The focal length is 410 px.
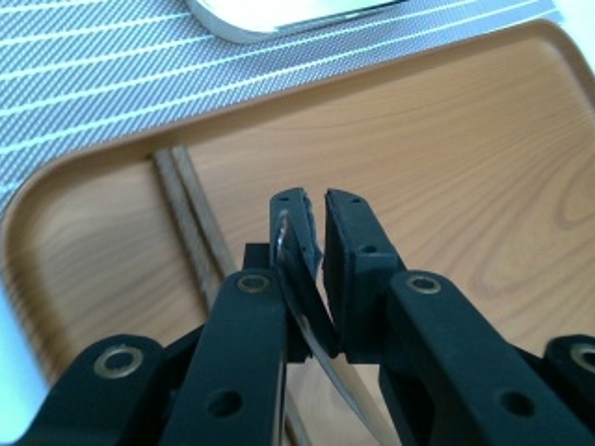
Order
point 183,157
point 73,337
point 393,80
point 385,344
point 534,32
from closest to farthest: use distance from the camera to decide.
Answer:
1. point 385,344
2. point 73,337
3. point 183,157
4. point 393,80
5. point 534,32

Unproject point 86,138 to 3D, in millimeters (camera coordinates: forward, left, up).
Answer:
(144, 77, 31)

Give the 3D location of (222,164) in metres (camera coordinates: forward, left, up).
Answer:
(0.159, 0.030, 0.023)

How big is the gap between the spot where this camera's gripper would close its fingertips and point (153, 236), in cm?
6.3

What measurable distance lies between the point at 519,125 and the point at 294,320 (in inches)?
9.64

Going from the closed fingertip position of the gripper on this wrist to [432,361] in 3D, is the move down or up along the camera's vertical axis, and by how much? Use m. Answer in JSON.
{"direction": "down", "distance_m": 0.018}

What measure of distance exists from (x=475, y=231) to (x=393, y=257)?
0.154 metres

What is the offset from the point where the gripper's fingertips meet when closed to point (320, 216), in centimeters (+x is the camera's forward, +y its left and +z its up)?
(6.1, -0.3, 0.5)

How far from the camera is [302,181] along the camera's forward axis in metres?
0.174

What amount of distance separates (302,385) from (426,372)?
99mm

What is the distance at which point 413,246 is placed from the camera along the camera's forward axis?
0.631ft

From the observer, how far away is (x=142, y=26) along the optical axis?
165mm

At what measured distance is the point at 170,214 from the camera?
0.470ft

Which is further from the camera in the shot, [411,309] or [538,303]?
[538,303]

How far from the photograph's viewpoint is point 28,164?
0.134 metres

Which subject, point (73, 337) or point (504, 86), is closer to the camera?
point (73, 337)

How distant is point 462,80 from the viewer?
24.4 centimetres

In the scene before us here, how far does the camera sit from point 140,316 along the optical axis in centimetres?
13.0

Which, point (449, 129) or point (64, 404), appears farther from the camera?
point (449, 129)

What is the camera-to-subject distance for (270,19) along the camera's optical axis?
19.4 centimetres

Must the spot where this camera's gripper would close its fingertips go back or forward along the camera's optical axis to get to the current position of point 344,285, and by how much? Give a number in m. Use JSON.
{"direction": "back", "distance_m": 0.033}

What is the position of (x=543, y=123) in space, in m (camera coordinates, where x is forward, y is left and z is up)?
(0.274, -0.166, 0.067)

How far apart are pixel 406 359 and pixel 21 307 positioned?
104 millimetres

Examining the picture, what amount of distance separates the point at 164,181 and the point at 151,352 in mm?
94

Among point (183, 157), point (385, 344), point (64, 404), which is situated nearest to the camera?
point (64, 404)

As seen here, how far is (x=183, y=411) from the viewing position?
0.159 feet
